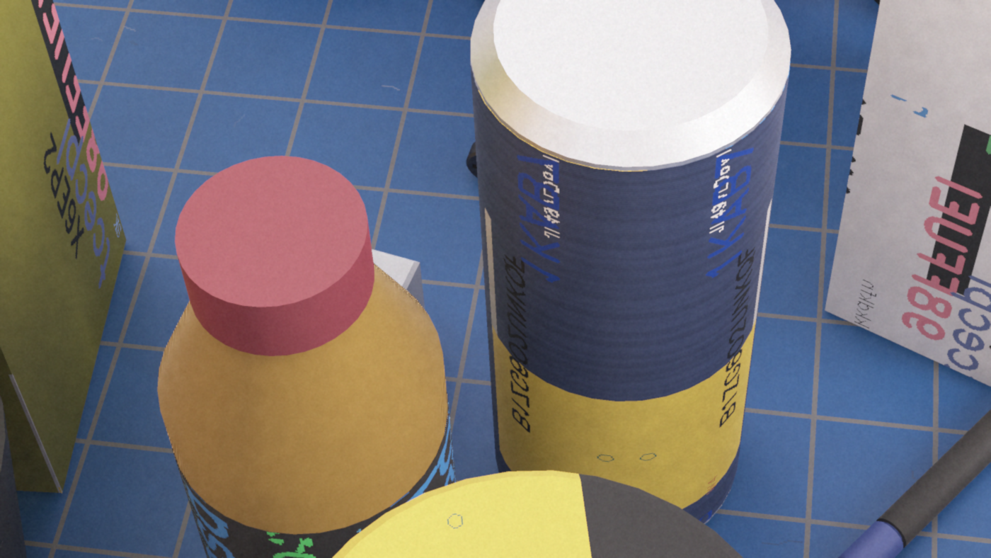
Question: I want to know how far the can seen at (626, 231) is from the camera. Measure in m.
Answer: about 0.31 m

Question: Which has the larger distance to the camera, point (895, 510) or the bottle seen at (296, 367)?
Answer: point (895, 510)

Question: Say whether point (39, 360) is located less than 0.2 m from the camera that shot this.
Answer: no

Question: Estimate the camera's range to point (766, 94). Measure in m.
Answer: about 0.30 m

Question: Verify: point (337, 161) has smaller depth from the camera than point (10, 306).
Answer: no

